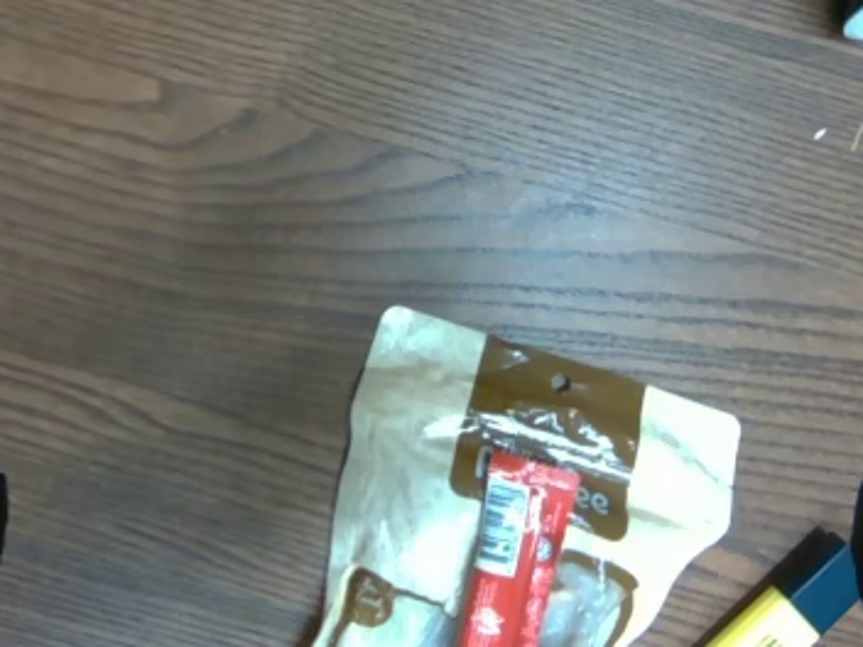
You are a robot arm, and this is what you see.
**Question:** Determine the left-right offset of the yellow highlighter from the fingertips. Answer in meters. Just the number. Count right as positive.
**Answer:** 0.150

